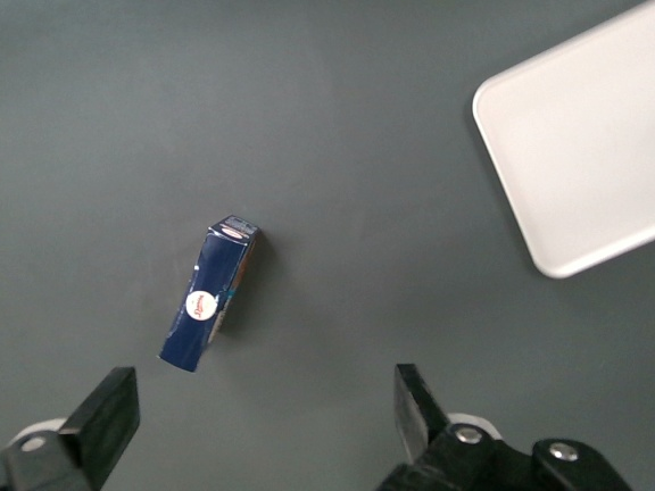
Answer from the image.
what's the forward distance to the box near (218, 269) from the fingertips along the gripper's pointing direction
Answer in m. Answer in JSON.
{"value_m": 0.289}

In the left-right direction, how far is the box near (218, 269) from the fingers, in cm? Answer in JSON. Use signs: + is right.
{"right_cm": -6.4}

